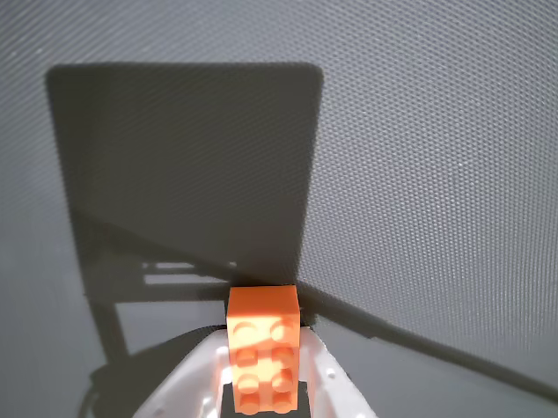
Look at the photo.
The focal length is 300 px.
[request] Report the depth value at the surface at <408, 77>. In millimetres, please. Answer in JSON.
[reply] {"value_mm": 73}
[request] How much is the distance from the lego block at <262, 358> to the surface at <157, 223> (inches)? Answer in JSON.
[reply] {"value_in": 1.9}
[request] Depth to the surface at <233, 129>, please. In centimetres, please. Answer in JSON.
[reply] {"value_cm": 7.5}
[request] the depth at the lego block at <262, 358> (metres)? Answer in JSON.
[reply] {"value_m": 0.084}
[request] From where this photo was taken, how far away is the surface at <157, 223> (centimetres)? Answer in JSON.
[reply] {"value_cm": 8.0}
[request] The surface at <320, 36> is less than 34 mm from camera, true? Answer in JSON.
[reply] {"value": false}
